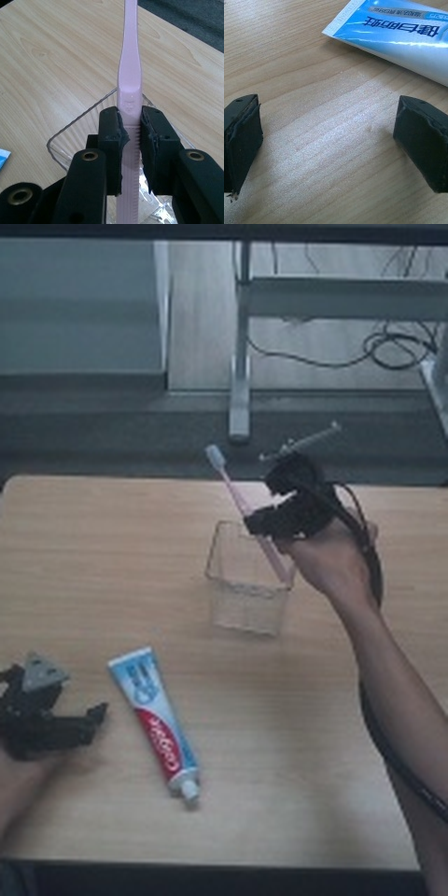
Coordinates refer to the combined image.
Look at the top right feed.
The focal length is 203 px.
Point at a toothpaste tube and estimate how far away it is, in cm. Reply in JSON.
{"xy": [439, 42], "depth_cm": 10.5}
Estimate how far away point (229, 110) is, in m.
0.077
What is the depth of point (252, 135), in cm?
8.4
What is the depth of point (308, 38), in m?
0.136
